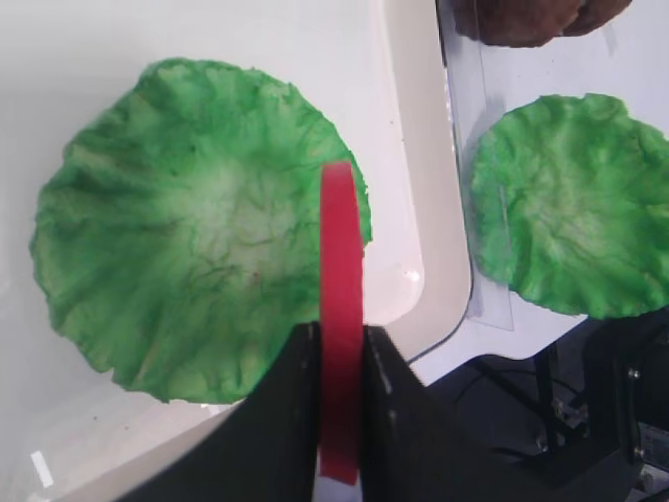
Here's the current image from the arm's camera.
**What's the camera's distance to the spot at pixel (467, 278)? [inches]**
around 10.1 inches

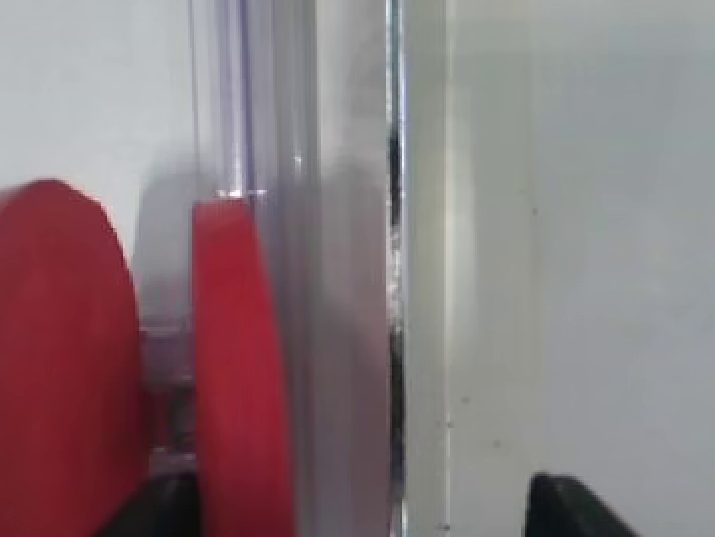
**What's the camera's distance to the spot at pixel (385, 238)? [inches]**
around 7.0 inches

